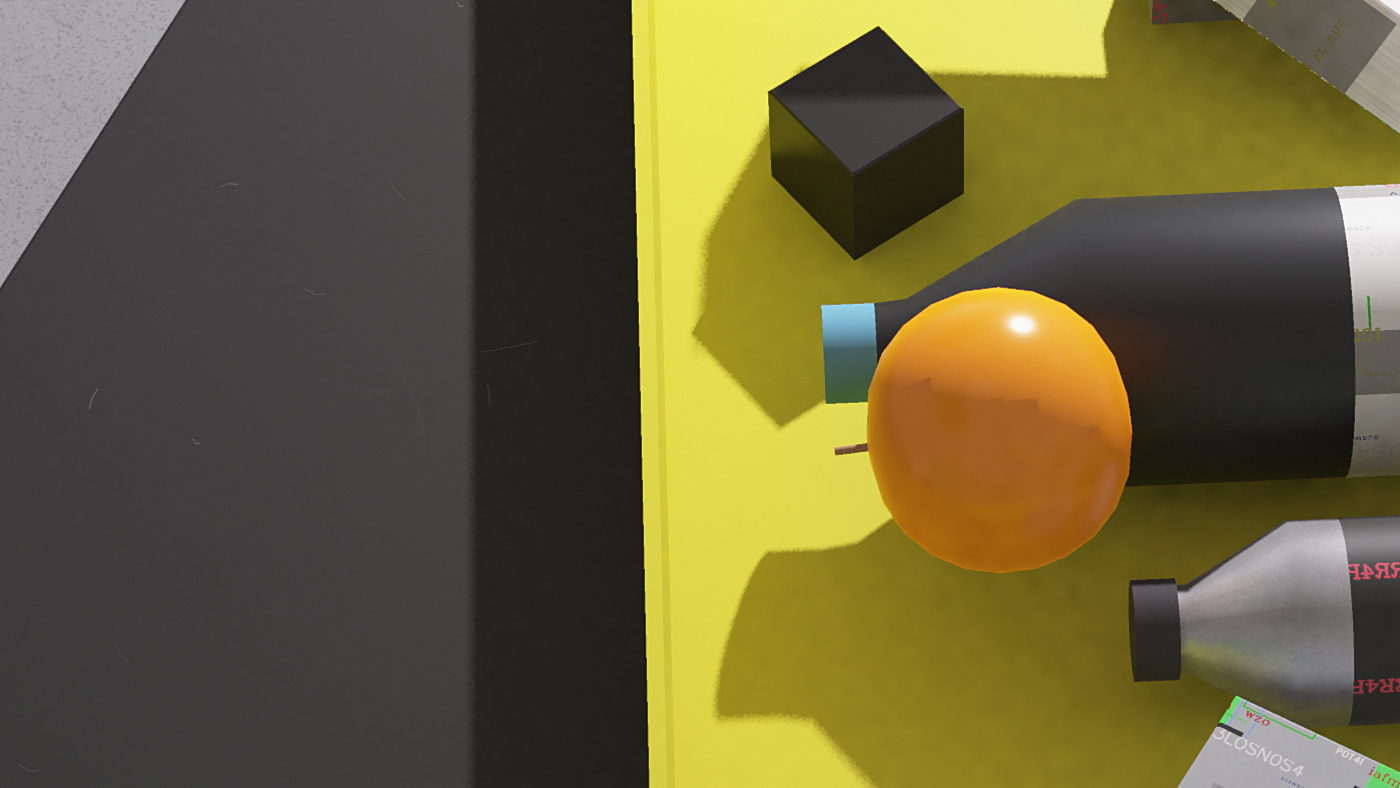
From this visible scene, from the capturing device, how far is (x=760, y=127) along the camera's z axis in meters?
1.662

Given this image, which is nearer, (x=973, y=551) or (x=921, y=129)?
(x=973, y=551)

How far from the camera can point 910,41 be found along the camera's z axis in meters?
1.681

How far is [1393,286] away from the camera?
1.507 meters

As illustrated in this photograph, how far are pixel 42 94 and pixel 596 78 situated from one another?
852mm

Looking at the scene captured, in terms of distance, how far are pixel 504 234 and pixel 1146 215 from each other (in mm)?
229

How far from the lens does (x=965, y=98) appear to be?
166.6 cm

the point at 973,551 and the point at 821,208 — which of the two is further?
the point at 821,208

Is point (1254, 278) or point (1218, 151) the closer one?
point (1254, 278)

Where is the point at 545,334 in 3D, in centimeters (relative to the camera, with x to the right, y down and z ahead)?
(-4.9, -1.9, 162.0)

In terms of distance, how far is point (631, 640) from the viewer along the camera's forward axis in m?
1.550

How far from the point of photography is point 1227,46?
167.5 centimetres

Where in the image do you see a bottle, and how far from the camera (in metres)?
(1206,325), 1.506 metres

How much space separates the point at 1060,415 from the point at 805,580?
14.3 centimetres

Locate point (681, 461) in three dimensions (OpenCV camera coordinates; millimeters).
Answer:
(-6, 21, 1585)

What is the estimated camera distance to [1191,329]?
4.941ft

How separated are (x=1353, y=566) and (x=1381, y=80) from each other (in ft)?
0.678

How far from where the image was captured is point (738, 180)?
165.0 centimetres
